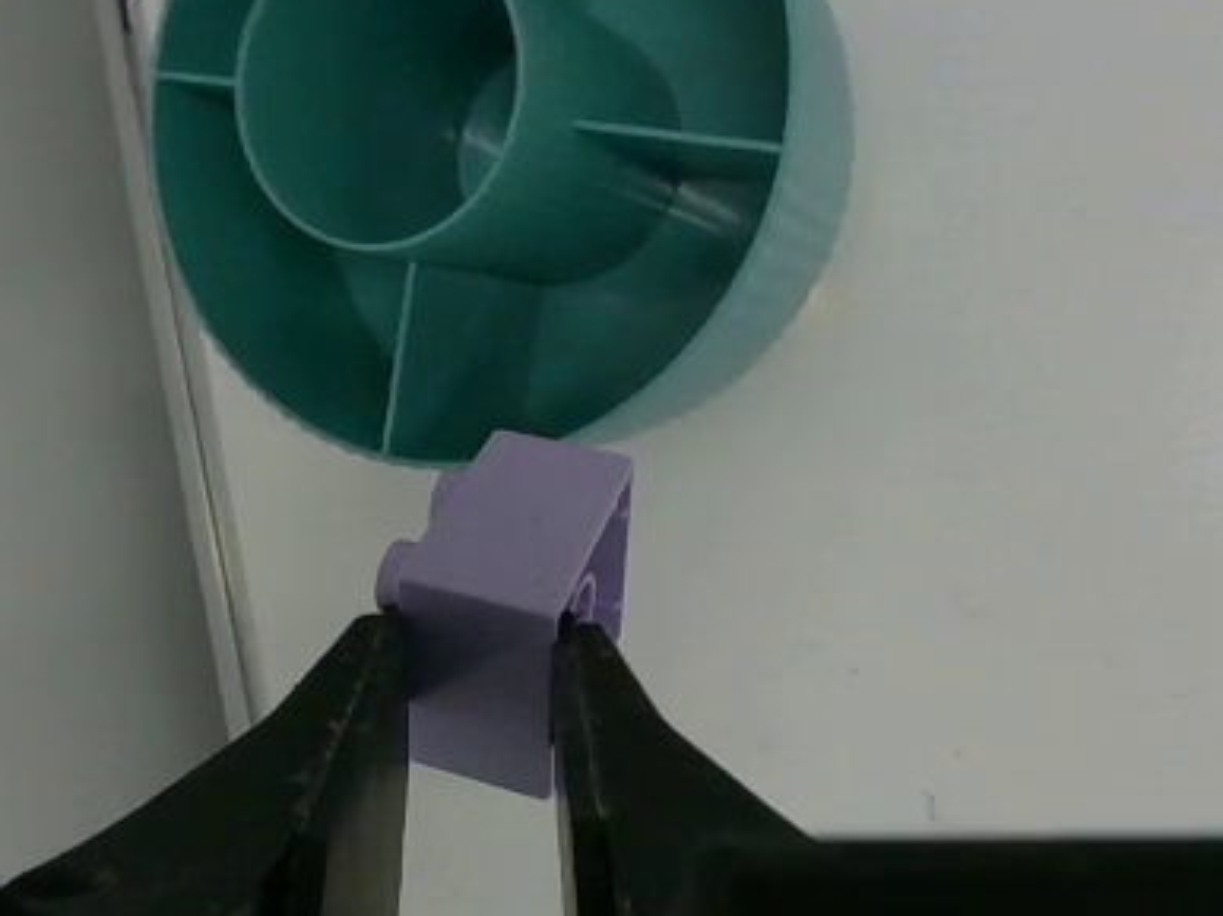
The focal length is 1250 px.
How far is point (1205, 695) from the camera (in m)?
0.291
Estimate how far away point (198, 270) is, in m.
0.282
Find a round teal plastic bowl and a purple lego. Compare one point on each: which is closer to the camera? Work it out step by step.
Round teal plastic bowl: at (384, 87), depth ≈ 27.8 cm
Purple lego: at (524, 546), depth ≈ 14.5 cm
Depths: 14.5 < 27.8
Closer: purple lego
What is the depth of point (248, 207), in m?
0.297
